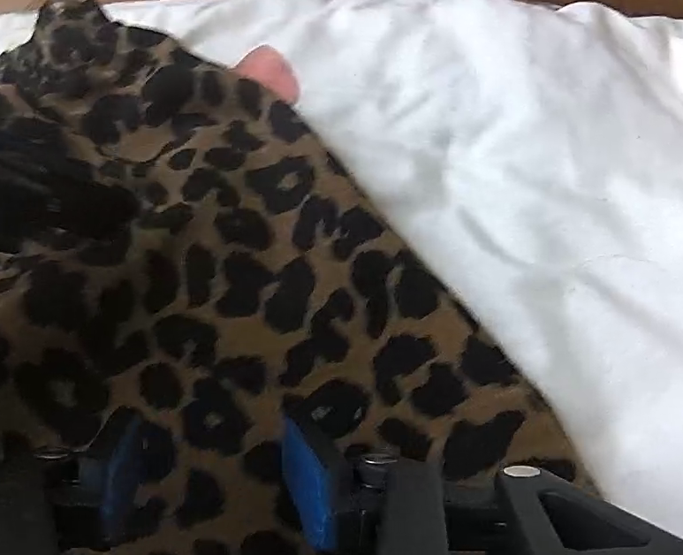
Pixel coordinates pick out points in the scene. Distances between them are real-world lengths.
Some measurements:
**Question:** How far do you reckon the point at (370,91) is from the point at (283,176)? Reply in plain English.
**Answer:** Best guess: 7 cm.

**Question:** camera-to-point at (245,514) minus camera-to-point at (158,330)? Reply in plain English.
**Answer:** -3 cm.

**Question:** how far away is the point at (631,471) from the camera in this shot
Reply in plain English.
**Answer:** About 16 cm.

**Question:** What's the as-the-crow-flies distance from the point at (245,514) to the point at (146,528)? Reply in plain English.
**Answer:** They're about 3 cm apart.

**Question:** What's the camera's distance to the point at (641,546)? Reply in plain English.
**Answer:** Maybe 7 cm.

